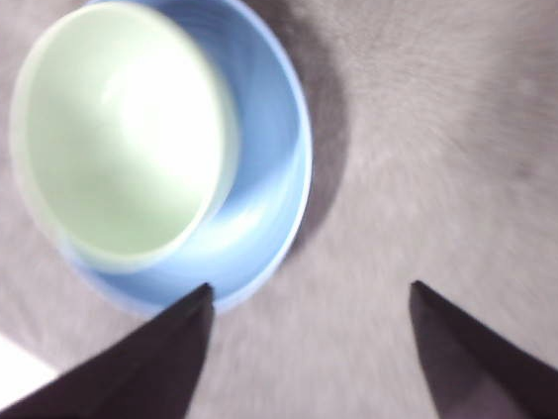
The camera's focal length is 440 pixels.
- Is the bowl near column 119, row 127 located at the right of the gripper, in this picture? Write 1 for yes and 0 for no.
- 0
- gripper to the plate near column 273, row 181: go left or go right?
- Left.
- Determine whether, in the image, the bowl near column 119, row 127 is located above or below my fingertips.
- Above.
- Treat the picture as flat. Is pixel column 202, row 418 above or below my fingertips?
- Below.
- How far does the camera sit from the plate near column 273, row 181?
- 25.6 cm.
